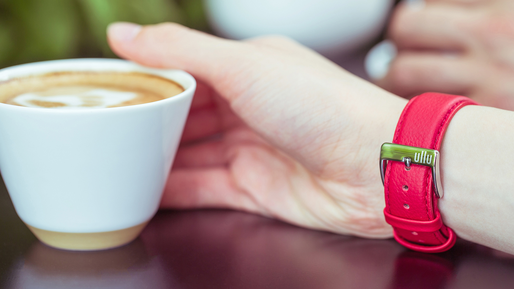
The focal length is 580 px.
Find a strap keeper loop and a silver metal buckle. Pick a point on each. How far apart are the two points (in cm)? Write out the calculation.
Strap keeper loop: pixel (414, 223), depth ≈ 19.6 cm
Silver metal buckle: pixel (412, 159), depth ≈ 19.1 cm
Gap across the image ≈ 2.2 cm
Depth gap = 19.6 - 19.1 = 0.5 cm
Total distance = √(gap across the image² + depth gap²) = √(2.2² + 0.5²) = 2.3 cm
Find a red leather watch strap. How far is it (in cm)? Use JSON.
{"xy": [418, 180], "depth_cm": 19.2}
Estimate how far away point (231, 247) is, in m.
0.205
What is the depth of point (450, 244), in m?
0.203
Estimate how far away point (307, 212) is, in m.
0.226
